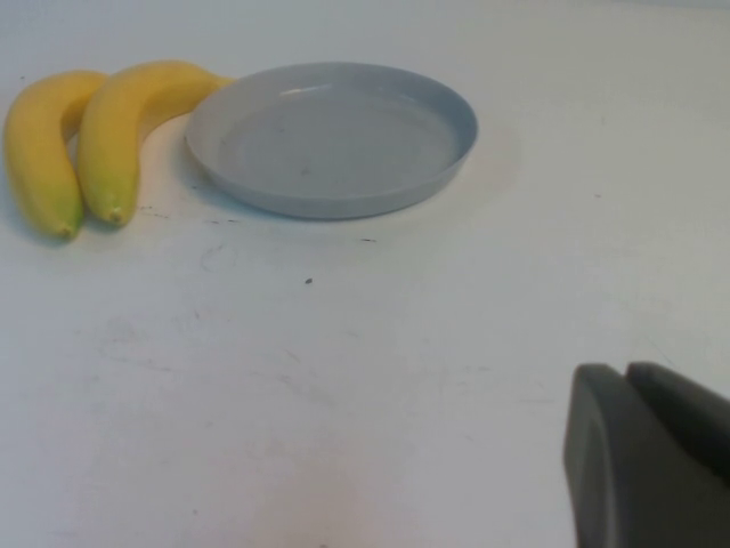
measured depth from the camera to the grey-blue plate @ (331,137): 46.7cm.
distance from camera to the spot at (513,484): 27.0cm.
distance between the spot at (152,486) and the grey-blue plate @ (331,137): 27.4cm.
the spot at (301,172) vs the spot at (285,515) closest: The spot at (285,515).
